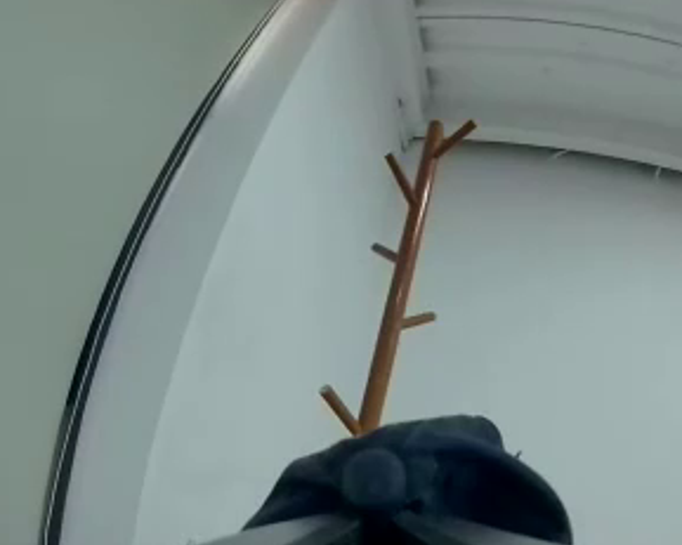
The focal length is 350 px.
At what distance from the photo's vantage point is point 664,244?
124.2cm

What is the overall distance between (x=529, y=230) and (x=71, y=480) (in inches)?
68.99

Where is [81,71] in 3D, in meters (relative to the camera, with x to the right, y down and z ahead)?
(-0.477, -0.389, 0.566)

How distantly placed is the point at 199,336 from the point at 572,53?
1.698 metres

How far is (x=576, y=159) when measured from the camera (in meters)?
1.530

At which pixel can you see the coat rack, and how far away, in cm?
[397, 286], 52.0 cm

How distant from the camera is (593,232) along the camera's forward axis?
1.358m

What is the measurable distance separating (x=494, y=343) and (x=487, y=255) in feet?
1.260

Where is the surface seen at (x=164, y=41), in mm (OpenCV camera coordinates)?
(-391, -524, 714)

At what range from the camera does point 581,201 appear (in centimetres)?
143.3

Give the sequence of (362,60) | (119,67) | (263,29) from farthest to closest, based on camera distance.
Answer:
(362,60) → (263,29) → (119,67)

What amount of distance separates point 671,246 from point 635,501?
1.102 meters

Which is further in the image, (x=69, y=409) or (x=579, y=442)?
(x=579, y=442)

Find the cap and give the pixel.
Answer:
(416,475)

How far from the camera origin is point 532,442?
1.091m

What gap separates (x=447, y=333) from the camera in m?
1.365

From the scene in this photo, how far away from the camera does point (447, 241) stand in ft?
5.021

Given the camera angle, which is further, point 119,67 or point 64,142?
point 119,67

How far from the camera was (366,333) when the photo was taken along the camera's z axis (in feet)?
4.964
